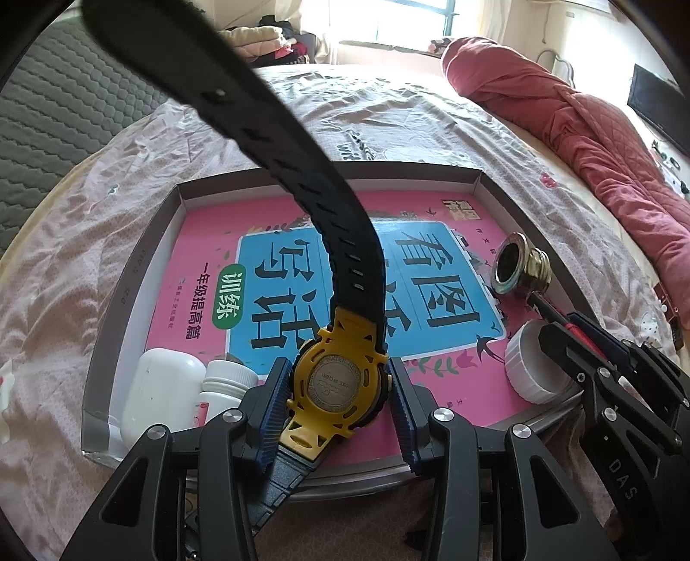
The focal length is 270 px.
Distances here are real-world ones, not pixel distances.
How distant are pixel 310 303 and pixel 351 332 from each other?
0.058 metres

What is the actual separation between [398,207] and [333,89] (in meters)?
0.536

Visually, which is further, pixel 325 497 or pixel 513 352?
pixel 513 352

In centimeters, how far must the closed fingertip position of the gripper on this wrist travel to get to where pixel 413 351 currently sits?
4.0

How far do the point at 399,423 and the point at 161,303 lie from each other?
6.41 inches

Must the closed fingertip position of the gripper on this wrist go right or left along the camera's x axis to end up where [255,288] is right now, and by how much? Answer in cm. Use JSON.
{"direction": "left", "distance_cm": 5.4}

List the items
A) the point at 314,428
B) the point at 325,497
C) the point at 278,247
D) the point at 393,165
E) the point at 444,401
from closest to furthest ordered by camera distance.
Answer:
the point at 325,497 < the point at 314,428 < the point at 444,401 < the point at 278,247 < the point at 393,165

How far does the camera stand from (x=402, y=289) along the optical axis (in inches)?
6.43

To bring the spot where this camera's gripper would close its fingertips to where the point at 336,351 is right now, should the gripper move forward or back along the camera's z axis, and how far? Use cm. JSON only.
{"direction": "back", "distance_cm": 2.6}

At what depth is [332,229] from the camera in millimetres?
74

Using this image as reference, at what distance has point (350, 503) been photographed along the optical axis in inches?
3.67

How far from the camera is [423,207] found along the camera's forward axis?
22.2 cm

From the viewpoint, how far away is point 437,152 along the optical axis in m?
0.331

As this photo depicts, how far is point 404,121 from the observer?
1.309 ft

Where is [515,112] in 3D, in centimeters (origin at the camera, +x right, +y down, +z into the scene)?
(59.3, -62.0, 59.1)

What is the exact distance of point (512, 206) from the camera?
0.634 ft

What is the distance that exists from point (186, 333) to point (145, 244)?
0.260 ft

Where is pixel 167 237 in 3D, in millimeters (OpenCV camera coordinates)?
(-141, -48, 180)

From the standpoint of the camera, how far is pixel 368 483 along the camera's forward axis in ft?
0.253

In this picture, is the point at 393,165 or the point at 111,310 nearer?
the point at 111,310

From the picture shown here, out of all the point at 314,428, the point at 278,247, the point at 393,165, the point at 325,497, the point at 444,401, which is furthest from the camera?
the point at 393,165

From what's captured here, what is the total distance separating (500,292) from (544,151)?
69.3 cm

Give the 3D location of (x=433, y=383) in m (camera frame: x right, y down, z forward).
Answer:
(0.048, 0.045, 0.126)

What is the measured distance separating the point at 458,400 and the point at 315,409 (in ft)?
0.245

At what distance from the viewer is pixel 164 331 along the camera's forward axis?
139 millimetres

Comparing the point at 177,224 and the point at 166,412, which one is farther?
the point at 177,224

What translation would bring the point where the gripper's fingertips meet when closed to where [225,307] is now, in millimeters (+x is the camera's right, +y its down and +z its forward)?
(-70, -28, 22)
